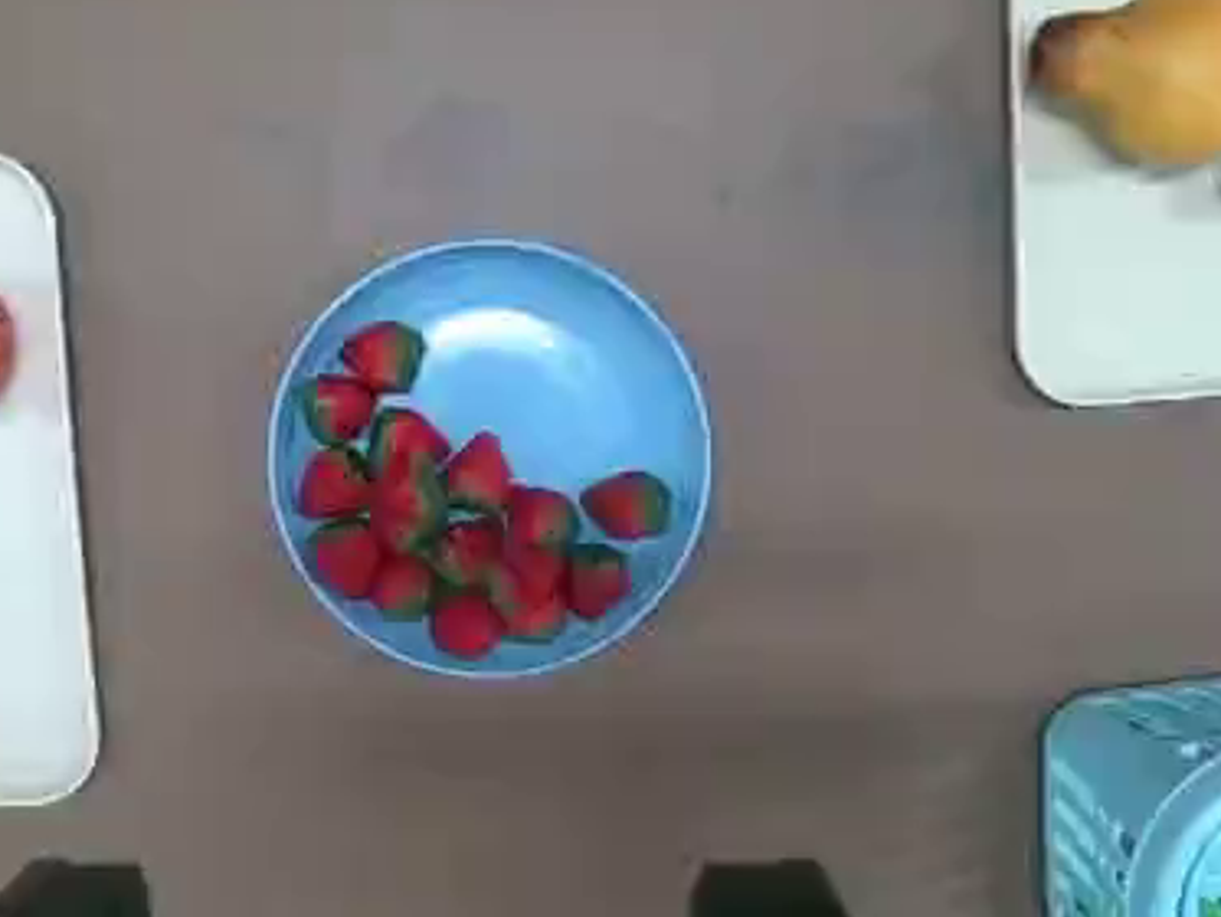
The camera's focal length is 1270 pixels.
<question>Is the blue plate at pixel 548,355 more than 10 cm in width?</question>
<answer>Yes.</answer>
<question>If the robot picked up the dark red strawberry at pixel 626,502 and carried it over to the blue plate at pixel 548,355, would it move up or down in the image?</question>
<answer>up</answer>
